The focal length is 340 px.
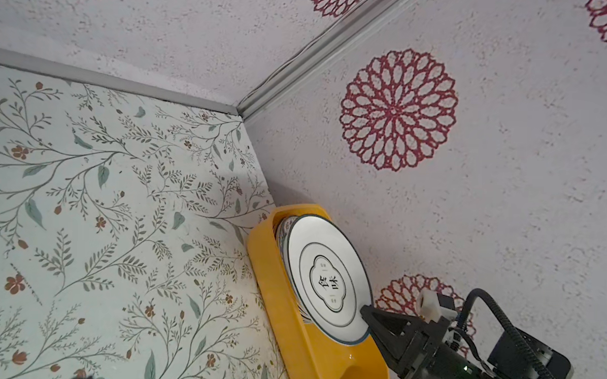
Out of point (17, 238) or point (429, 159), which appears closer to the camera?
point (17, 238)

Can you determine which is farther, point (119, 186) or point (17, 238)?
point (119, 186)

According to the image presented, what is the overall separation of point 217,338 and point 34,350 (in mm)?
223

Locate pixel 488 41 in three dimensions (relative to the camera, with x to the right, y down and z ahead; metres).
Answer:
(0.295, -0.225, 0.613)

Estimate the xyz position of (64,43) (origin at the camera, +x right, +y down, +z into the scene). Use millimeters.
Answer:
(-322, -184, 420)

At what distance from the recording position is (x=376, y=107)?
2.288 feet

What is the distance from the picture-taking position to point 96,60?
0.468 meters

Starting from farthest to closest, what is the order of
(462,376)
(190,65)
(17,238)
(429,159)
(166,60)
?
(429,159)
(190,65)
(166,60)
(462,376)
(17,238)

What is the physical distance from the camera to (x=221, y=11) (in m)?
0.515

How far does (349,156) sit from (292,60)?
0.747ft

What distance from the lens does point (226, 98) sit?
75.3 cm

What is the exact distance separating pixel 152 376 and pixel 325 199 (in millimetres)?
486

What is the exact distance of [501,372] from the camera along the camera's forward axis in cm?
43.0

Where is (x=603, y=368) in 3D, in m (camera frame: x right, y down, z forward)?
(0.442, 0.252, 0.571)

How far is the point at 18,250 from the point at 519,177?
694mm

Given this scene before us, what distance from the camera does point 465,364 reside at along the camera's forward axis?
44.6 centimetres

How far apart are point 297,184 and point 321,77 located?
221mm

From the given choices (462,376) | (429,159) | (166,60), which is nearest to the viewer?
(462,376)

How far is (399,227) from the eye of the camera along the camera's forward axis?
68.9 cm

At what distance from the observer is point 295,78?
74.4 cm

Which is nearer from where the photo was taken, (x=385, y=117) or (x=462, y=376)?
(x=462, y=376)

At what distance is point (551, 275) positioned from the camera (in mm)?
591

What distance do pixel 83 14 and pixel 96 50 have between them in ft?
0.204
